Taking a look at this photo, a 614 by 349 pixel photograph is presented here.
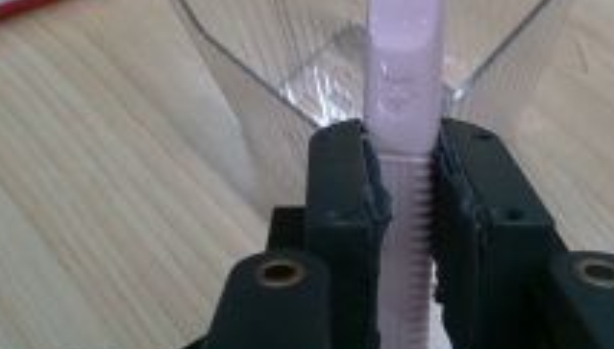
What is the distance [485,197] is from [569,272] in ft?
0.047

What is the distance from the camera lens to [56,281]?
0.271m

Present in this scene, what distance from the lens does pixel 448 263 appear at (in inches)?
3.49

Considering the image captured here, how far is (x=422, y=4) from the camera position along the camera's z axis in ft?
0.306

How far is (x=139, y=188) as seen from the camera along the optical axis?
0.284 m

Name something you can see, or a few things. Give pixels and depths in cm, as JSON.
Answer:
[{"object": "pink toothbrush", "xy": [405, 7], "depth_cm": 9.4}]

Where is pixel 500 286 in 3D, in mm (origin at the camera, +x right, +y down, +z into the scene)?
(24, 14, 76)

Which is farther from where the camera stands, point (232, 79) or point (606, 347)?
point (232, 79)

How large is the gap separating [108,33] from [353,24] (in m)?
0.127

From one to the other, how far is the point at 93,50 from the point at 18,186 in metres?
0.077

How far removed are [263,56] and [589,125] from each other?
0.145 metres

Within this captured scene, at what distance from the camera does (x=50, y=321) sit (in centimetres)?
26.4

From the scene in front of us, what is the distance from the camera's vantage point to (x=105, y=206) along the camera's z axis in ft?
0.929

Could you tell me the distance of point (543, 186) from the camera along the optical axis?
0.257 meters

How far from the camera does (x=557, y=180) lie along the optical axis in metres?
0.258

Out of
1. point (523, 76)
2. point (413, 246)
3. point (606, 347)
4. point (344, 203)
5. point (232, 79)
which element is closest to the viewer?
point (606, 347)

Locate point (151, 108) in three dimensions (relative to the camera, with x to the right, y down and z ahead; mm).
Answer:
(-74, -32, 303)

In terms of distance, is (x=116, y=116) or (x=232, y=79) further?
(x=116, y=116)
